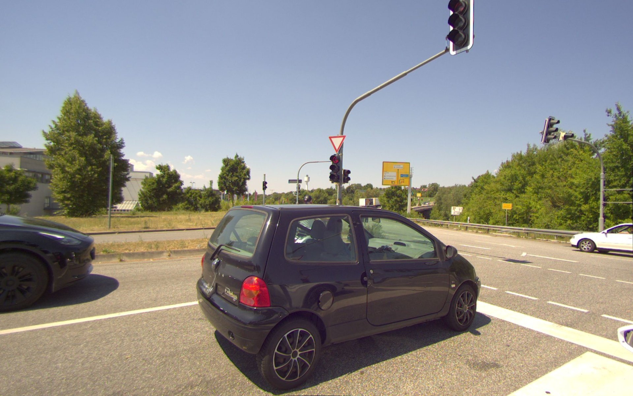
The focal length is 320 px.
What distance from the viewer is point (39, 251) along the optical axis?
4.17m

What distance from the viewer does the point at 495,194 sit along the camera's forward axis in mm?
43585

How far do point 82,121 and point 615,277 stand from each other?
1110 inches

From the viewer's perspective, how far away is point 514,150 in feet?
147

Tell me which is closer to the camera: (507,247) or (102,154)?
(507,247)

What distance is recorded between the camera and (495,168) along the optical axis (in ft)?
158

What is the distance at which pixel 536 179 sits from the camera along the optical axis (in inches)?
1445

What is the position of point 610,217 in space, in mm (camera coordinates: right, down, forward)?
(21856, 1231, 24349)

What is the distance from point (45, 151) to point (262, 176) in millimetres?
15205

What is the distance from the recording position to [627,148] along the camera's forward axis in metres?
24.5

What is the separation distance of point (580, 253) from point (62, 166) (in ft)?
93.0

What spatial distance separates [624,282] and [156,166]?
4385cm

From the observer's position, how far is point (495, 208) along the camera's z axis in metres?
39.7

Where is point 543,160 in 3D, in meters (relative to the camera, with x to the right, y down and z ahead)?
(25.86, -4.42, 37.42)

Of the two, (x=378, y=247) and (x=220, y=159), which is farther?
(x=220, y=159)

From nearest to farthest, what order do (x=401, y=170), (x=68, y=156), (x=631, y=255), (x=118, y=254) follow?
(x=118, y=254)
(x=631, y=255)
(x=68, y=156)
(x=401, y=170)

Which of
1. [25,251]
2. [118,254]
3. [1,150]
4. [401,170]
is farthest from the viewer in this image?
[1,150]

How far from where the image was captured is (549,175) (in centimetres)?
3159

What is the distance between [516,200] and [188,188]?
55.2 m

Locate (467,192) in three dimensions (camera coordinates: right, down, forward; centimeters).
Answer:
(3173, -166, 6960)

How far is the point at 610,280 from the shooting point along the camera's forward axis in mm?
6892

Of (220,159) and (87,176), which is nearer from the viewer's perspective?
(87,176)

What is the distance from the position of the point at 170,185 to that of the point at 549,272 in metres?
40.9
